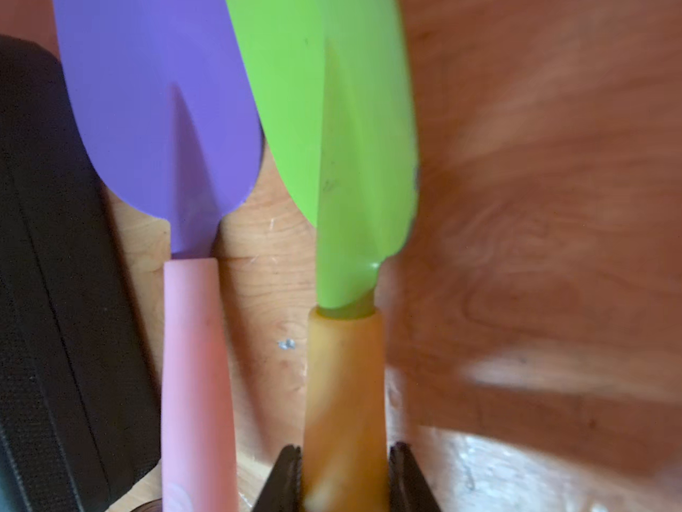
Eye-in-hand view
> What's the range from the camera to the pink handle at x=194, y=392, in mm? Just the number.
120
> which is nearer, pixel x=483, y=178 or pixel x=171, y=383
pixel x=483, y=178
> Pixel x=300, y=340 — depth, in mm? Just the number.
119
> How far is pixel x=344, y=450 from me, looking through this camera, in mm? Just the number.
69
> Quick one: depth of pixel x=570, y=251, in mm? Just the number.
72
> depth from camera for pixel x=212, y=168
Answer in mm. Just the number.
118
> Need depth of pixel x=215, y=227 from the camera. Answer in mm. Just the number.
126
> Please estimate how far pixel x=215, y=227 lies from the pink handle at x=194, y=392. Answer in mm. Just the number.
52
